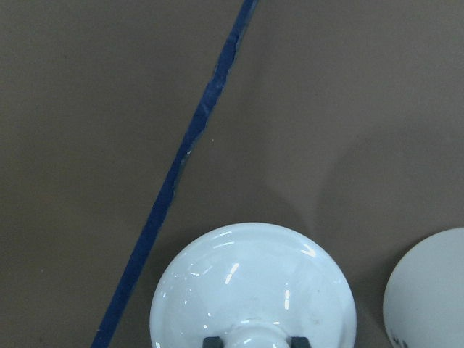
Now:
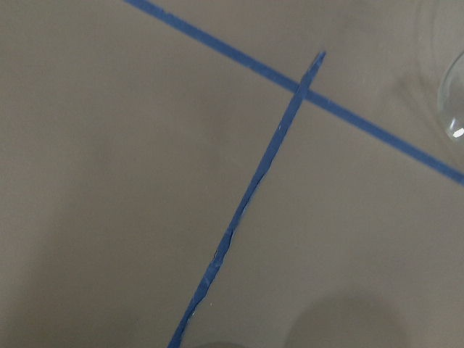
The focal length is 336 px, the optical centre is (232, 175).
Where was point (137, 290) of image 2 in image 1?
[111, 122]
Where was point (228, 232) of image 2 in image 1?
[231, 37]
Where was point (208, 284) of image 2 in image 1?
[207, 113]
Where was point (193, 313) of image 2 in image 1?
[189, 153]
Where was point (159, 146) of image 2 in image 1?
out of view
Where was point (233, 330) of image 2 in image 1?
[244, 176]
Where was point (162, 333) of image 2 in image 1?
[148, 179]
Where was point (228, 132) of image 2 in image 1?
out of view
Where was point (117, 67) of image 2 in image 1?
out of view
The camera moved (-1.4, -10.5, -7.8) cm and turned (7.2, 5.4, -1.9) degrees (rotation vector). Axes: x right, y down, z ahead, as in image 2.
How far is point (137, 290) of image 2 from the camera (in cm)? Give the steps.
Same point in image 1: (111, 122)
Lens distortion: small
Corrected for the turn = (111, 122) rotated by (-7.2, -5.4, 1.9) degrees = (77, 159)
Disparity in y = 159 - 290 = -131 px
Pixels from centre = 159 - 175 = -16 px
Depth = (focal length * move down - pixels from centre * move ahead) / disparity = (336 * (-10.5) - (-16) * (-7.8)) / (-131) = (-3528 - 124.8) / (-131) = -3652.8 / (-131) = 27.9 cm
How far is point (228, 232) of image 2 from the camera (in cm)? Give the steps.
Same point in image 1: (231, 37)
Lens distortion: small
Corrected for the turn = (231, 37) rotated by (-7.2, -5.4, 1.9) degrees = (204, 83)
Disparity in y = 83 - 232 = -149 px
Pixels from centre = 83 - 175 = -92 px
Depth = (focal length * move down - pixels from centre * move ahead) / disparity = (336 * (-10.5) - (-92) * (-7.8)) / (-149) = (-3528 - 717.6) / (-149) = -4245.6 / (-149) = 28.5 cm
